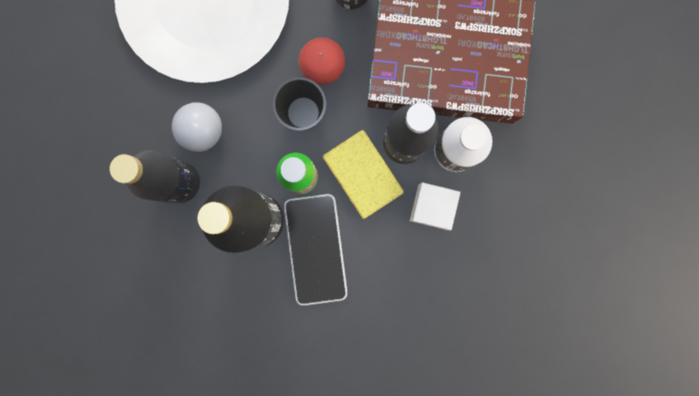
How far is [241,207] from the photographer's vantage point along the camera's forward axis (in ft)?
2.401

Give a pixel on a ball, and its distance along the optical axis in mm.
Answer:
(196, 127), 900 mm

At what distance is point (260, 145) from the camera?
965 millimetres

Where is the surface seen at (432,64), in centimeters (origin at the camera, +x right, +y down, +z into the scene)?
(11.0, -17.6, 90.7)

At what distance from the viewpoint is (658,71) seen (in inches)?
38.04

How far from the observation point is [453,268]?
3.139 feet

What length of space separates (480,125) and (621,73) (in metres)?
0.265

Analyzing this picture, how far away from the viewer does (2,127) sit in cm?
96.8

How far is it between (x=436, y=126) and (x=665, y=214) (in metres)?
0.382

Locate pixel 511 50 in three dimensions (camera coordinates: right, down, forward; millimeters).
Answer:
(215, -195, 908)

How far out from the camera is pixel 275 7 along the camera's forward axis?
95.7 cm

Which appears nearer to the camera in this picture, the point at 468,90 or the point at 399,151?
the point at 399,151

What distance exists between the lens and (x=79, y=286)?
3.144 feet

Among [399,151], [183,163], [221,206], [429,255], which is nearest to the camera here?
[221,206]

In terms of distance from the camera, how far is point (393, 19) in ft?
2.986

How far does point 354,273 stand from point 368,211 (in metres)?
0.092

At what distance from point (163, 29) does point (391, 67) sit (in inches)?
12.98

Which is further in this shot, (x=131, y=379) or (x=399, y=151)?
(x=131, y=379)
